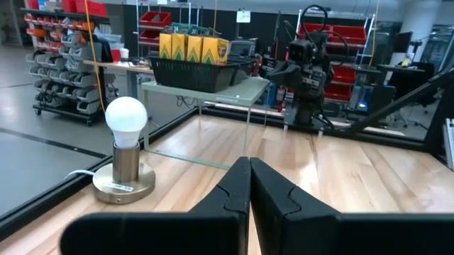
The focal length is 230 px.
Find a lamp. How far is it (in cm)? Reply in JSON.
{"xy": [125, 178], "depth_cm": 36.3}
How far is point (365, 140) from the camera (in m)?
0.69
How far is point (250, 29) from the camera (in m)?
4.00
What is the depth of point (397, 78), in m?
3.28
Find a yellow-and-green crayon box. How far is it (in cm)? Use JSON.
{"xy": [164, 36], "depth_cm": 43.2}
